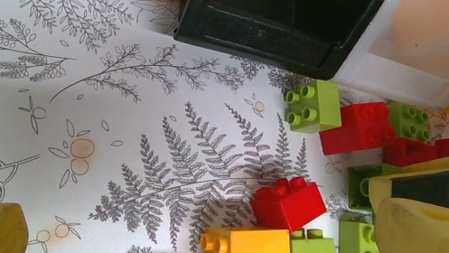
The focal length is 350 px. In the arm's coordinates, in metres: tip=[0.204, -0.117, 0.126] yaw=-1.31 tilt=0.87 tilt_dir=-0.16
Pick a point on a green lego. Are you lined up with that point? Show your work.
Green lego: at (408, 121)
Going straight down, the gripper lands at: (108, 212)
Error right in the image: about 0.238 m
Error up in the image: about 0.067 m
Image right, in the arm's axes = (cos(yaw), sin(yaw)) = (cos(-1.31), sin(-1.31)) = (0.258, -0.966)
Image up, in the arm's axes = (-sin(yaw), cos(yaw)) = (0.966, 0.258)
Move = error right * image right + error up * image up = 0.238 * (0.258, -0.966) + 0.067 * (0.966, 0.258) = (0.126, -0.213) m
New position = tip + move = (0.204, -0.117) + (0.126, -0.213) = (0.330, -0.330) m
Distance to move = sqrt(0.126^2 + (-0.213)^2) = 0.247 m
Lined up (within 0.02 m)? 0.247 >= 0.02, so no
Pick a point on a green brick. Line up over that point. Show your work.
Green brick: at (313, 105)
Going straight down, the gripper lands at: (108, 212)
Error right in the image: about 0.129 m
Error up in the image: about 0.067 m
Image right, in the arm's axes = (cos(yaw), sin(yaw)) = (cos(-1.31), sin(-1.31)) = (0.258, -0.966)
Image up, in the arm's axes = (-sin(yaw), cos(yaw)) = (0.966, 0.258)
Move = error right * image right + error up * image up = 0.129 * (0.258, -0.966) + 0.067 * (0.966, 0.258) = (0.098, -0.107) m
New position = tip + move = (0.204, -0.117) + (0.098, -0.107) = (0.302, -0.224) m
Distance to move = sqrt(0.098^2 + (-0.107)^2) = 0.145 m
Lined up before the move (within 0.02 m)? 0.145 >= 0.02, so no
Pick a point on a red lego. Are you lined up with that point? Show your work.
Red lego: at (285, 205)
Going straight down, the gripper lands at: (108, 212)
Error right in the image: about 0.096 m
Error up in the image: about 0.002 m
Image right, in the arm's axes = (cos(yaw), sin(yaw)) = (cos(-1.31), sin(-1.31)) = (0.258, -0.966)
Image up, in the arm's axes = (-sin(yaw), cos(yaw)) = (0.966, 0.258)
Move = error right * image right + error up * image up = 0.096 * (0.258, -0.966) + 0.002 * (0.966, 0.258) = (0.027, -0.092) m
New position = tip + move = (0.204, -0.117) + (0.027, -0.092) = (0.231, -0.209) m
Distance to move = sqrt(0.027^2 + (-0.092)^2) = 0.096 m
Lined up (within 0.02 m)? 0.096 >= 0.02, so no
